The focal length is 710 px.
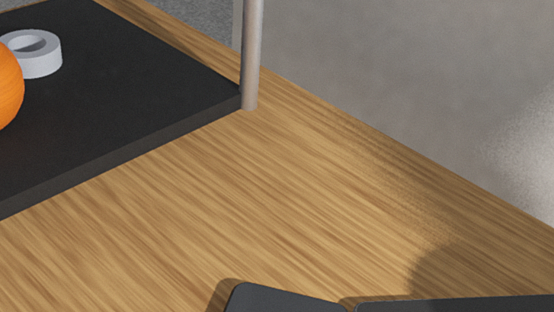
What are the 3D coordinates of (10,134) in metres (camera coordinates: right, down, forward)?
(-0.201, -0.016, 0.536)

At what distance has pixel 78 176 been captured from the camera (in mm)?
515

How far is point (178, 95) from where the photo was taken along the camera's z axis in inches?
23.55

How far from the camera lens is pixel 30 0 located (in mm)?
2228

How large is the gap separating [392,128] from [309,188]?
36.5 centimetres

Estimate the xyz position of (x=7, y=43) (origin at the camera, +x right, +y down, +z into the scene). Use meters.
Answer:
(-0.232, -0.097, 0.612)

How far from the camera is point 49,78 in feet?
1.99

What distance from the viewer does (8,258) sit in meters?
0.45

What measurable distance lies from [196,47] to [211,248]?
28.6 cm

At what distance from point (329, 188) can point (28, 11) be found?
0.37m

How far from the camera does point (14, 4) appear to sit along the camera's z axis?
2.20 metres

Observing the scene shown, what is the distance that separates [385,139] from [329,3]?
12.84 inches

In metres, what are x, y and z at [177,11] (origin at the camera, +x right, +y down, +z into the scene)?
(-0.314, -0.455, 2.239)

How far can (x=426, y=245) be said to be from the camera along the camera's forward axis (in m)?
0.49

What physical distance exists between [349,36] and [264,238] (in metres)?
0.44

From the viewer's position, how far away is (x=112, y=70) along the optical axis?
62.4cm

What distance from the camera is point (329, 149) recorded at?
57.8 cm
